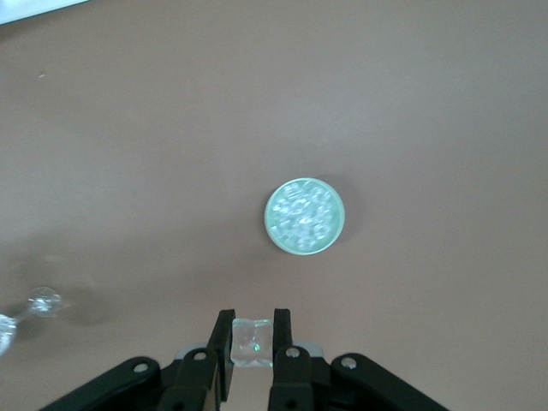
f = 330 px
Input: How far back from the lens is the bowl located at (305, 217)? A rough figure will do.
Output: 23 inches.
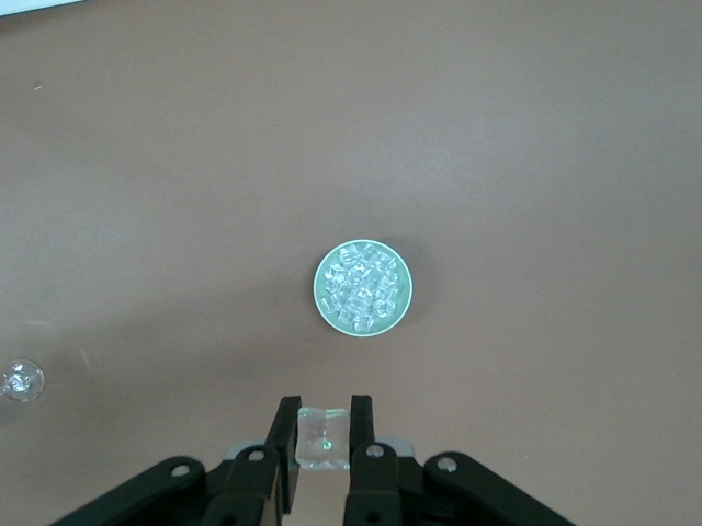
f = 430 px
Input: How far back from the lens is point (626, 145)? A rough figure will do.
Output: 23 inches.
